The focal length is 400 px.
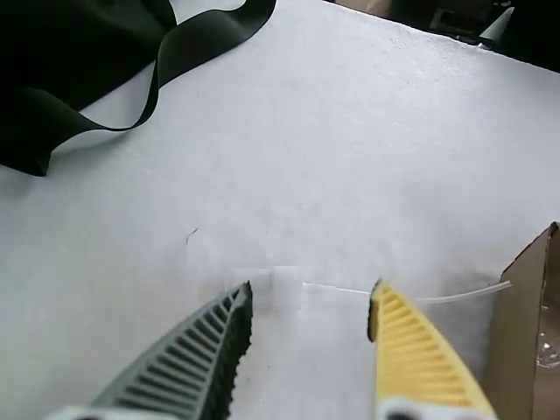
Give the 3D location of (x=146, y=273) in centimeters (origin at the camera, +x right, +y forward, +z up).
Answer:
(-7.1, 22.1, -3.8)

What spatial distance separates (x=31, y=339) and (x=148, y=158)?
0.396ft

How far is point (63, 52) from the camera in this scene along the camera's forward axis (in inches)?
11.35

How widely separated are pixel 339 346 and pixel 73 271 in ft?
0.487

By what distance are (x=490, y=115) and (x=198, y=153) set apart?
0.224 m

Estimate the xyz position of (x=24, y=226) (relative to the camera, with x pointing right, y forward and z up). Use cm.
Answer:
(-14.4, 23.1, -1.2)

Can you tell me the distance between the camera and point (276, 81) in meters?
0.305

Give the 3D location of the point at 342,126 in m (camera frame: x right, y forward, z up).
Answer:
(0.050, 0.288, 0.058)

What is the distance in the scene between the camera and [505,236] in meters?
0.252

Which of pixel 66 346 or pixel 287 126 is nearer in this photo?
pixel 66 346

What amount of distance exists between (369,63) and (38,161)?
0.253 meters

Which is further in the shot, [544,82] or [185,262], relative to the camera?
[544,82]

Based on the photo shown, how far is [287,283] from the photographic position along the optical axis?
0.222 m

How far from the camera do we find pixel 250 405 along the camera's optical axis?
0.625 feet

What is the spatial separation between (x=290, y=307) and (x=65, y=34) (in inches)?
9.82

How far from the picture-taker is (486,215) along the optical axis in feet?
0.848

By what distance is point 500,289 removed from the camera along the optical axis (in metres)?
0.225

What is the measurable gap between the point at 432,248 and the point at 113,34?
0.273m

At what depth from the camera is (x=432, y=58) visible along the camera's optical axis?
0.334 m

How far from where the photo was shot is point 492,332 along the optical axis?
21.2 centimetres

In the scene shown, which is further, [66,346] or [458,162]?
[458,162]
